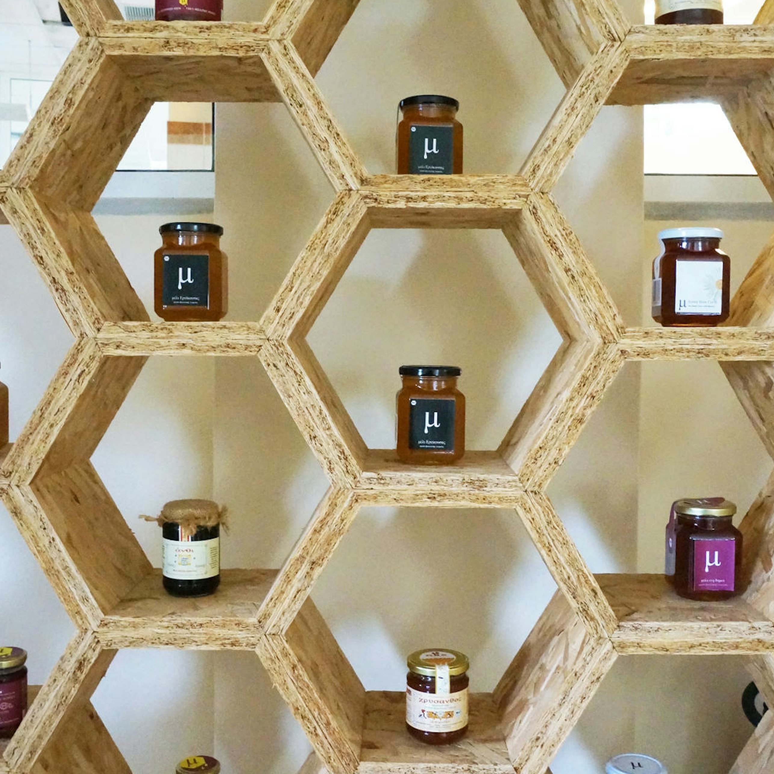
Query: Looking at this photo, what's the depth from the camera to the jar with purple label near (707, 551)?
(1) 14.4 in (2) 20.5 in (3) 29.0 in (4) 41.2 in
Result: 4
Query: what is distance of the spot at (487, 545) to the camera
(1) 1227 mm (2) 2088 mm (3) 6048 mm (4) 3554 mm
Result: 1
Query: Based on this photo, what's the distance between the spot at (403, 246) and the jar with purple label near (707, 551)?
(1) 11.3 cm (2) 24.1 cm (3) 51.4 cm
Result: 3
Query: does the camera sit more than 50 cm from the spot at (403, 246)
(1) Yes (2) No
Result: 1
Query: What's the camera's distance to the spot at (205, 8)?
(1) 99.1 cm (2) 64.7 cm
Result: 1
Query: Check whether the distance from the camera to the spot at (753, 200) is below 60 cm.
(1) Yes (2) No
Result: 2
